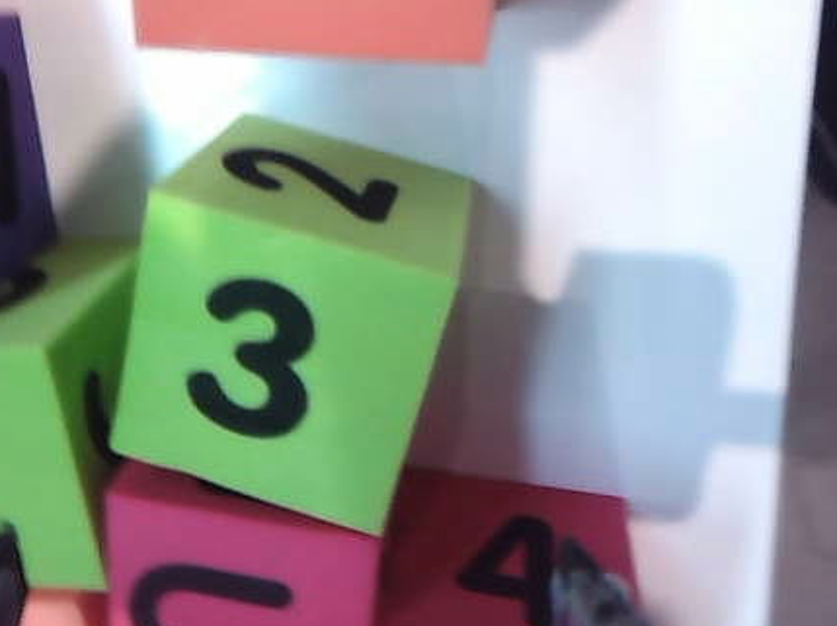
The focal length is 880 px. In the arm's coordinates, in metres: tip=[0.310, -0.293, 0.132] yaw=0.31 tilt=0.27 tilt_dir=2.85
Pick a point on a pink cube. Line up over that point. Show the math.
Pink cube: pixel (233, 586)
Going straight down, the gripper lands at: (382, 355)
Gap right in the picture ≈ -0.027 m
Gap up in the picture ≈ -0.050 m
Picture right, in the arm's axes = (cos(yaw), sin(yaw)) = (cos(0.31), sin(0.31)) = (0.952, 0.305)
Picture up, in the arm's axes = (-sin(yaw), cos(yaw)) = (-0.305, 0.952)
Move = gap right · picture right + gap up · picture up = -0.027 · (0.952, 0.305) + (-0.050) · (-0.305, 0.952) = (-0.010, -0.056) m
Goal = tip + move = (0.310, -0.293) + (-0.010, -0.056) = (0.300, -0.349) m
Length of the move = √((-0.010)² + (-0.056)²) = 0.057 m
Lined up already (within 0.02 m)? 0.057 ≥ 0.02, so no
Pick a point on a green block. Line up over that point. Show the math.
Green block: pixel (289, 311)
Going straight down, the gripper lands at: (382, 355)
Gap right in the picture ≈ -0.015 m
Gap up in the picture ≈ 0.007 m
Picture right, in the arm's axes = (cos(yaw), sin(yaw)) = (cos(0.31), sin(0.31)) = (0.952, 0.305)
Picture up, in the arm's axes = (-sin(yaw), cos(yaw)) = (-0.305, 0.952)
Move = gap right · picture right + gap up · picture up = -0.015 · (0.952, 0.305) + 0.007 · (-0.305, 0.952) = (-0.016, 0.002) m
Goal = tip + move = (0.310, -0.293) + (-0.016, 0.002) = (0.294, -0.291) m
Length of the move = √((-0.016)² + 0.002²) = 0.016 m
Lined up already (within 0.02 m)? 0.016 < 0.02, so yes
